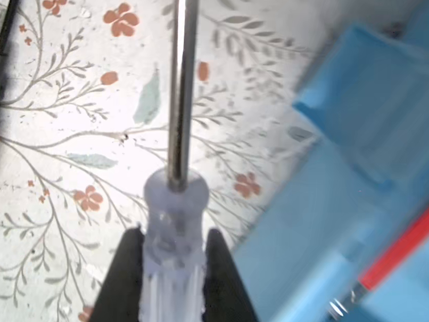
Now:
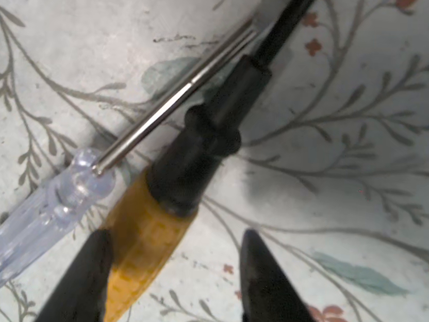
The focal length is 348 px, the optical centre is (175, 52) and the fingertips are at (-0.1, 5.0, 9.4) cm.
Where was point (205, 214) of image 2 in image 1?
[7, 149]
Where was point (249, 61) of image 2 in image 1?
out of view
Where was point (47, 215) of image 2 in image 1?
out of view
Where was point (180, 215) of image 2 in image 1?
out of view
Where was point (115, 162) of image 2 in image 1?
out of view
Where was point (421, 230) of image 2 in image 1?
[107, 122]
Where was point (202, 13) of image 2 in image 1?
out of view
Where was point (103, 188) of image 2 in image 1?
out of view
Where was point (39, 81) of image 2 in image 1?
out of view
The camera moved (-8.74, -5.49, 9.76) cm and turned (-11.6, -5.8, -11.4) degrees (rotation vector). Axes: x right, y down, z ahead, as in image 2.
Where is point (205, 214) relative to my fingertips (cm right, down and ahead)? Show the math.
Match in image 1: (7, 149)
Lens distortion: small
Corrected for the turn = (7, 149) rotated by (11.6, 5.8, 11.4) degrees = (44, 45)
Disparity in y = 45 − 214 = -169 px
Pixels from centre = 45 − 52 = -7 px
Depth = (focal length × move down − pixels from centre × move ahead) / disparity = (348 × (-5.49) − (-7) × 9.76) / (-169) = (-1910.52 − (-68.32)) / (-169) = -1842.2 / (-169) = 10.9 cm
Right of the camera ≈ 1.0 cm
Down from the camera ≈ 4.8 cm
From the fingertips = (right, down, depth) − fingertips = (1.0, 4.8, 10.9) − (-0.1, 5.0, 9.4) = (1.1, -0.2, 1.5) cm
Between the fingers? maybe
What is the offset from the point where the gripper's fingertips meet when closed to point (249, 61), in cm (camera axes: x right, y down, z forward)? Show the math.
Match in image 1: out of view, so can't triangulate
Depth by eye ≈ 8.3 cm
Right of the camera = (x − centre x) × depth / focal length = (249 − 175) × 8.3 / 348 = 1.8 cm
Down from the camera = (y − centre y) × depth / focal length = (61 − 52) × 8.3 / 348 = 0.2 cm
From the fingertips = (right, down, depth) − fingertips = (1.8, 0.2, 8.3) − (-0.1, 5.0, 9.4) = (1.9, -4.8, -1.1) cm
Between the fingers? no
